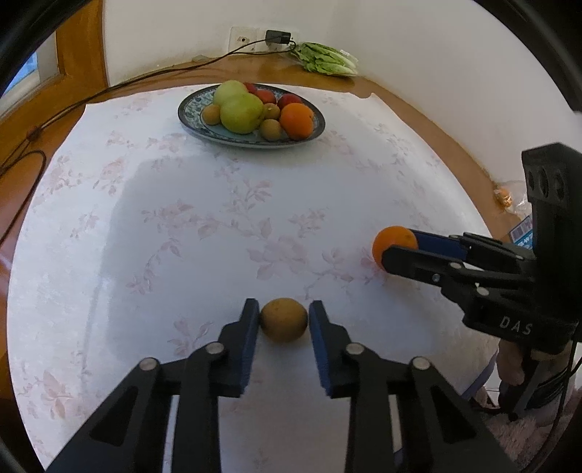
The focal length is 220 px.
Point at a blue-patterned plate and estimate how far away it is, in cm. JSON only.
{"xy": [191, 107], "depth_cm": 21.4}
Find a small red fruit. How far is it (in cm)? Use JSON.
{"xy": [286, 99], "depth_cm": 22.8}
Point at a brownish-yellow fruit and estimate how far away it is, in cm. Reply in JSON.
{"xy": [269, 128], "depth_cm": 19.7}
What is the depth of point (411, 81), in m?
0.47
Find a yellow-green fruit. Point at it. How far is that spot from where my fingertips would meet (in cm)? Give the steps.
Where the fingertips would meet: at (280, 306), depth ≈ 13.1 cm
Yellow-green fruit: at (283, 317), depth ≈ 10.8 cm
Forward = object depth - fingertip depth = 10.8 - 13.1 = -2.3 cm
Right of the fingertips ≈ 0.2 cm
Down from the fingertips ≈ 0.0 cm
Distance = sqrt(forward^2 + right^2 + down^2) = sqrt((-2.3)^2 + 0.2^2 + 0.0^2) = 2.3 cm
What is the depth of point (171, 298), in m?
0.12
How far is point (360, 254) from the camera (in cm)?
17.0
